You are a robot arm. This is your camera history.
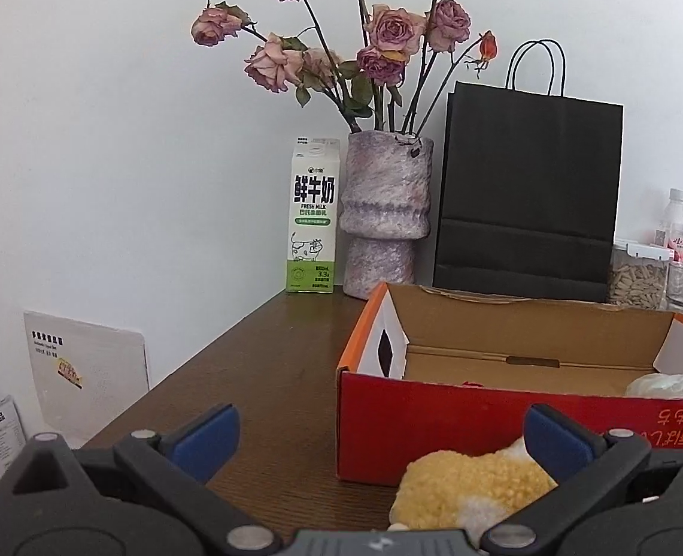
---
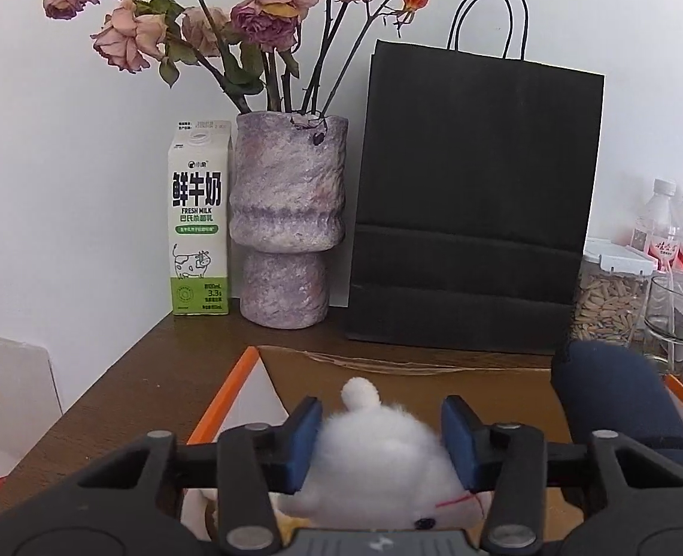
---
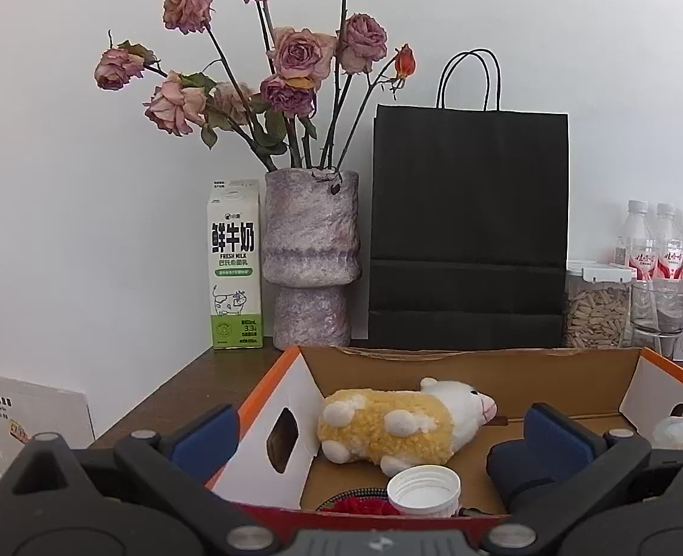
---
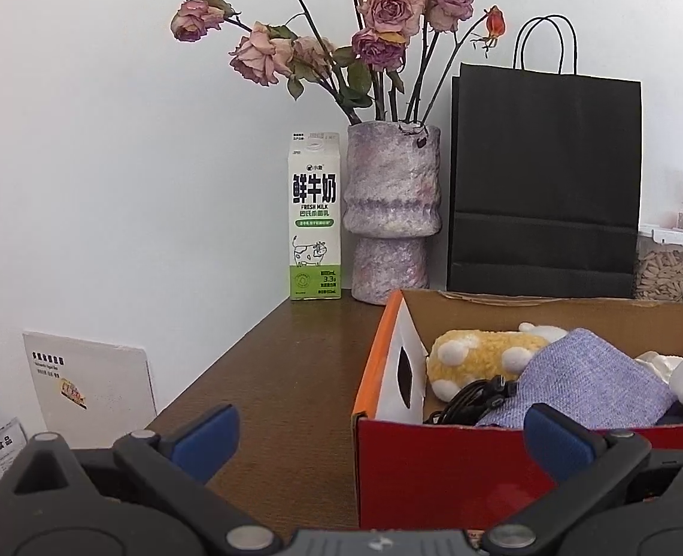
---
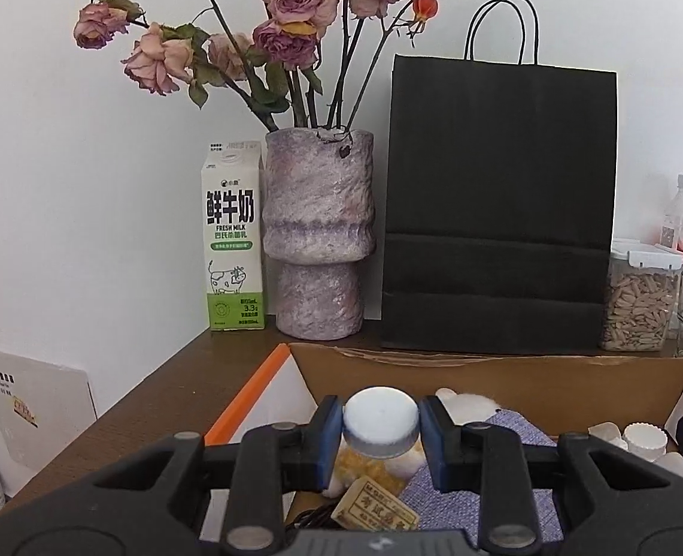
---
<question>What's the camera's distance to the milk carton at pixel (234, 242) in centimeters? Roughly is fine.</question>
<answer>53 cm.</answer>
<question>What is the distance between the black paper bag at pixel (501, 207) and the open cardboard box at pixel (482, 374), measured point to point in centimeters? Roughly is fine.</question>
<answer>22 cm.</answer>
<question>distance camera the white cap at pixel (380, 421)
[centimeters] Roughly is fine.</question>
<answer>13 cm.</answer>
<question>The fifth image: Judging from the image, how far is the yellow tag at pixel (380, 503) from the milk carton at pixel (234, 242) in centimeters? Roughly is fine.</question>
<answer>42 cm.</answer>
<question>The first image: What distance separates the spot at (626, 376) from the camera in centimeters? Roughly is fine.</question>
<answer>39 cm.</answer>
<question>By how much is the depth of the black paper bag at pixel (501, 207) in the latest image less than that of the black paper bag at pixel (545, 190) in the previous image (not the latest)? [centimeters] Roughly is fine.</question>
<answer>7 cm.</answer>
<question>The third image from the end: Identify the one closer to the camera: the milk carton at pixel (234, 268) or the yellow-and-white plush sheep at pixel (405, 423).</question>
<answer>The yellow-and-white plush sheep.</answer>
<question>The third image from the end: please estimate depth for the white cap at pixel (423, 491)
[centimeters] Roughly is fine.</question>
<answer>23 cm.</answer>
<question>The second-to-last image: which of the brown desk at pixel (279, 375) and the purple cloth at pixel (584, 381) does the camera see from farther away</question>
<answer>The brown desk.</answer>
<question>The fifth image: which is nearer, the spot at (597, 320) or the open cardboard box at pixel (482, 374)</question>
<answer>The open cardboard box at pixel (482, 374).</answer>
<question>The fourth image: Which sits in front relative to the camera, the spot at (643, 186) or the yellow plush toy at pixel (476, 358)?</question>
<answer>The yellow plush toy at pixel (476, 358).</answer>
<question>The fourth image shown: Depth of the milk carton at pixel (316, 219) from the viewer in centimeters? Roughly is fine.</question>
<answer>61 cm.</answer>
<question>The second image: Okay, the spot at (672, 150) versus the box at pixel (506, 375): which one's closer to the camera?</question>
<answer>The box at pixel (506, 375).</answer>
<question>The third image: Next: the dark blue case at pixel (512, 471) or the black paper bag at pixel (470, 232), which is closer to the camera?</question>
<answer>The dark blue case.</answer>
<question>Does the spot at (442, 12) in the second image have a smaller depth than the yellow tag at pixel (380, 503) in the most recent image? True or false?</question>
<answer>False.</answer>
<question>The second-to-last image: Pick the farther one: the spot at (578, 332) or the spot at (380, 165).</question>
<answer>The spot at (380, 165).</answer>
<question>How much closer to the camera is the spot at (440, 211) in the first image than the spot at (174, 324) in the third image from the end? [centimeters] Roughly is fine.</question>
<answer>12 cm.</answer>
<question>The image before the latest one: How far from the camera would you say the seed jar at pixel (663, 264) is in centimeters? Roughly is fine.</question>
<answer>50 cm.</answer>
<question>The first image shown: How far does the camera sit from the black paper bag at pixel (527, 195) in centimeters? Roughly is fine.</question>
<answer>58 cm.</answer>
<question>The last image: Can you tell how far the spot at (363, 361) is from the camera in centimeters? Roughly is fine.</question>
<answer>32 cm.</answer>
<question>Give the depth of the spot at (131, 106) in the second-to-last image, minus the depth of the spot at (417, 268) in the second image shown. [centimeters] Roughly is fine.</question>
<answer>26 cm.</answer>
